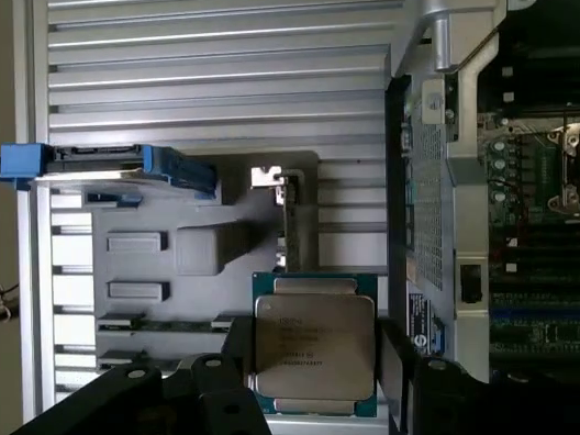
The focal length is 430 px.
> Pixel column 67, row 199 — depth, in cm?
42 centimetres
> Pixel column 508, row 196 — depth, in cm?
36 centimetres
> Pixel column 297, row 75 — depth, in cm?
39 centimetres
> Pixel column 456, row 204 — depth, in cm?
22 centimetres
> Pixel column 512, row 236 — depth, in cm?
36 centimetres
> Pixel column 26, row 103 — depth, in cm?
42 centimetres
